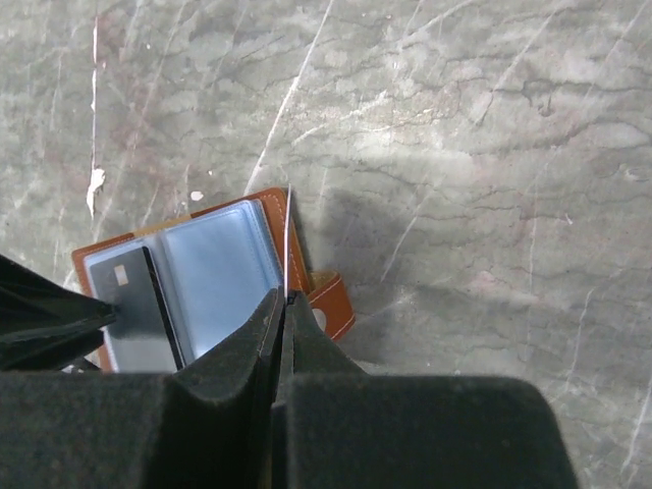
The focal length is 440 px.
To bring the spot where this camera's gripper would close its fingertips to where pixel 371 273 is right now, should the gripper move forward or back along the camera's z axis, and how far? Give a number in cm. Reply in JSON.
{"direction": "forward", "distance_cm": 4.1}

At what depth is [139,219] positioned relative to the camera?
9.79 inches

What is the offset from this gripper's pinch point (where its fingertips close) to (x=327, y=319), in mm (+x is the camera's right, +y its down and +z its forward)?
(14, 13, 36)

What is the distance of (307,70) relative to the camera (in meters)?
0.187

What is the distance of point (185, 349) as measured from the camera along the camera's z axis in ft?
0.763

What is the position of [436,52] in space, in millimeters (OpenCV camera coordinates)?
(40, -70, 163)

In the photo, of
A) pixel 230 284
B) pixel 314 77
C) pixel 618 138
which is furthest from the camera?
pixel 230 284

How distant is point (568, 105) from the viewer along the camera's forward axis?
0.148 meters

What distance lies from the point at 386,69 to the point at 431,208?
0.056 meters

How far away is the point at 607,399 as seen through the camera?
0.517 feet

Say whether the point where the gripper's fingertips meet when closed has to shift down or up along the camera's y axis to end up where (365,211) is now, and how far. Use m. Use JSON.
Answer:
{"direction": "up", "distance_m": 0.032}

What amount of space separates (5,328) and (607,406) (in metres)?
0.243

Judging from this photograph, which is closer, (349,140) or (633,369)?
(633,369)

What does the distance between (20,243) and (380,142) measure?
28.2 cm

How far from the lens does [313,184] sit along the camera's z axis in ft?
0.639

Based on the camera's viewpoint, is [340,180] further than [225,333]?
No

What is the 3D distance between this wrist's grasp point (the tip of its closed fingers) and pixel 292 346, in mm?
57

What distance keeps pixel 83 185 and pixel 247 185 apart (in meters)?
0.127

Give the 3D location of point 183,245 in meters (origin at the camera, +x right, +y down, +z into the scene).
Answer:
(-0.072, 0.000, 0.220)

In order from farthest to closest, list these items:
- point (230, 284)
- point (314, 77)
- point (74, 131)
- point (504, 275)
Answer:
point (74, 131) → point (230, 284) → point (314, 77) → point (504, 275)

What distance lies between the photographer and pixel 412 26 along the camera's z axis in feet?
0.543

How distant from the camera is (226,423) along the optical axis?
4.5cm

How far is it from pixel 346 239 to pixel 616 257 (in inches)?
3.81

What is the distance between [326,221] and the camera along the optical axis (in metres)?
0.195

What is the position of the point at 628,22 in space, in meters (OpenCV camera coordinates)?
(0.092, -0.067, 0.137)

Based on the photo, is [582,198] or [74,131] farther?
[74,131]

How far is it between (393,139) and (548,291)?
8.0cm
